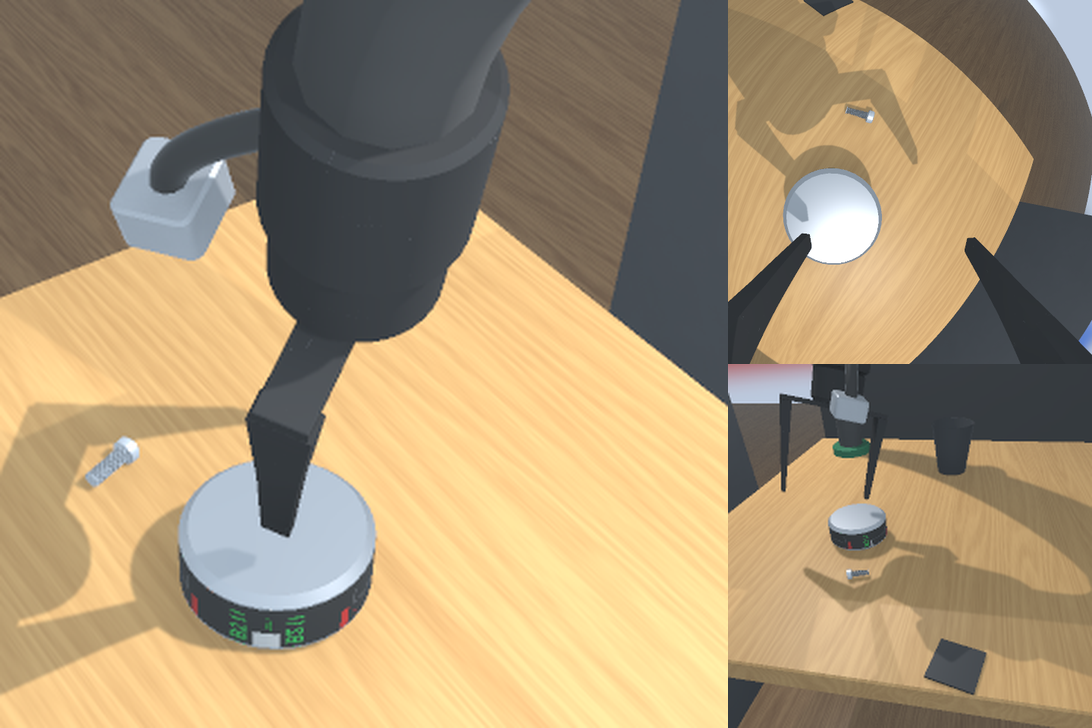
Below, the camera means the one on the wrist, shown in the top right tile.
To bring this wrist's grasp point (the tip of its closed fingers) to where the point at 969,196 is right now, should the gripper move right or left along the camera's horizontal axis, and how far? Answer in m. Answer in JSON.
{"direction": "right", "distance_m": 0.092}

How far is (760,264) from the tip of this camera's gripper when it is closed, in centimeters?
15.3

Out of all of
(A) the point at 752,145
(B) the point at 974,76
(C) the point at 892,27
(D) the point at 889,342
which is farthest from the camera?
(B) the point at 974,76

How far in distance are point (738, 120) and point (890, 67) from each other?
174mm

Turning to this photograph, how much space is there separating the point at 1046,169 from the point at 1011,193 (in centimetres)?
200.4

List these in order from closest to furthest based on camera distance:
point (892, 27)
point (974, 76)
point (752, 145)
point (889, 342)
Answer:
point (752, 145) < point (892, 27) < point (889, 342) < point (974, 76)

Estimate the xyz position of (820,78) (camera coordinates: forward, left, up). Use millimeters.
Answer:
(151, 89, 106)

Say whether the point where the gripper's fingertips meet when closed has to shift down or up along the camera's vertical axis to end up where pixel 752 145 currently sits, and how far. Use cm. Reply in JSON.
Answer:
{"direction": "up", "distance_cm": 7.8}

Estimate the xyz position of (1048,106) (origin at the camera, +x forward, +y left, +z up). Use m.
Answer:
(1.739, -1.774, 0.932)

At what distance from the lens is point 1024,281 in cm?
38.9

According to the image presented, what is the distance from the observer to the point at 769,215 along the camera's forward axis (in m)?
0.141

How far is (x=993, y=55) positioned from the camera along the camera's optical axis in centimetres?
128.8

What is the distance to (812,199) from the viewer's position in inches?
5.05

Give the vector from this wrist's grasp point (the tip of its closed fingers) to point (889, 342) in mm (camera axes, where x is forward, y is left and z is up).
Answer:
(92, 11, -207)

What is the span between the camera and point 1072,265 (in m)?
0.299

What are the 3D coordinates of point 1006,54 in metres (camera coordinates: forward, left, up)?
(1.369, -0.990, 1.259)

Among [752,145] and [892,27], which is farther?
[892,27]

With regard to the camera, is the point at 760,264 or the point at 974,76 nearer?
the point at 760,264

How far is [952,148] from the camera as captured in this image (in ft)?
0.714

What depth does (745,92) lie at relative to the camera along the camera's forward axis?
0.118 metres

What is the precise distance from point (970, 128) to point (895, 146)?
10.8 cm

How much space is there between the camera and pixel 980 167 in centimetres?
23.8

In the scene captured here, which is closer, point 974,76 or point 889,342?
point 889,342

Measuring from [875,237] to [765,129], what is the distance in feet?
0.485

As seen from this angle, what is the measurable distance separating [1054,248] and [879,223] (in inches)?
19.28

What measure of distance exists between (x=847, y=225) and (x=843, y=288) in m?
0.096

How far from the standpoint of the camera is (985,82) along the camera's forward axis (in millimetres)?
1246
